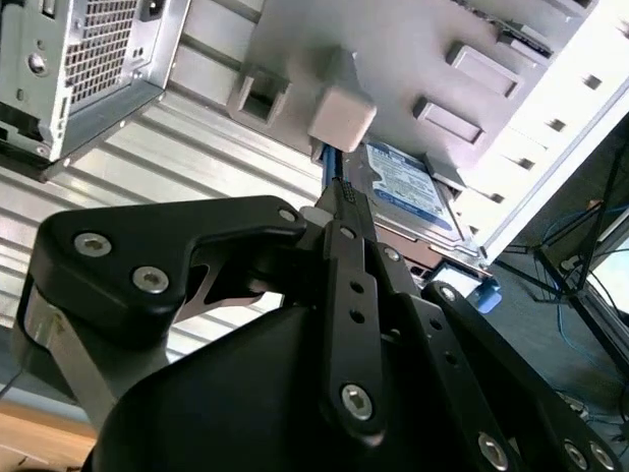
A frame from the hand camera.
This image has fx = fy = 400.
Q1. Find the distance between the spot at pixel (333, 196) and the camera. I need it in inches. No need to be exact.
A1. approx. 6 in

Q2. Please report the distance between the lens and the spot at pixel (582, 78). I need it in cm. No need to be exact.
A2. approx. 32 cm

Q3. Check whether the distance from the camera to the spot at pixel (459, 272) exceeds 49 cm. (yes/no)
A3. no

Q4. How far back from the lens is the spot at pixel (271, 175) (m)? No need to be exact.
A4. approx. 0.38 m

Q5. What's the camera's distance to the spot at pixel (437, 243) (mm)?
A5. approx. 231 mm

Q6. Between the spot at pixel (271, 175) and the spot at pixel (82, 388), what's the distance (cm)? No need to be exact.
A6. approx. 32 cm

